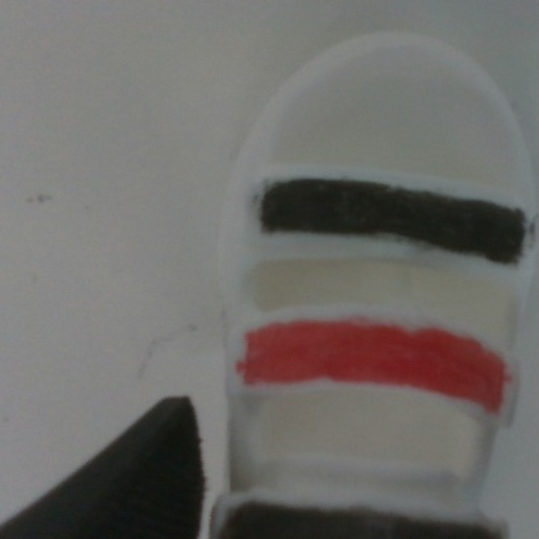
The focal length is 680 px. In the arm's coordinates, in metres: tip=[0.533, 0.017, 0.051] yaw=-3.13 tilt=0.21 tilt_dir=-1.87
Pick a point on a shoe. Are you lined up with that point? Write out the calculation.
Shoe: at (378, 321)
Spot straight below the gripper: (392, 446)
Gap right in the image ≈ -0.004 m
Gap up in the image ≈ 0.028 m
Image right, in the arm's axes = (cos(yaw), sin(yaw)) = (cos(-3.13), sin(-3.13)) = (-1.000, -0.012)
Image up, in the arm's axes = (-sin(yaw), cos(yaw)) = (0.012, -1.000)
Move = gap right · image right + gap up · image up = -0.004 · (-1.000, -0.012) + 0.028 · (0.012, -1.000) = (0.004, -0.028) m
New position = tip + move = (0.533, 0.017) + (0.004, -0.028) = (0.537, -0.011) m
Length of the move = √(0.004² + (-0.028)²) = 0.028 m
Lined up (within 0.02 m)? 0.028 ≥ 0.02, so no
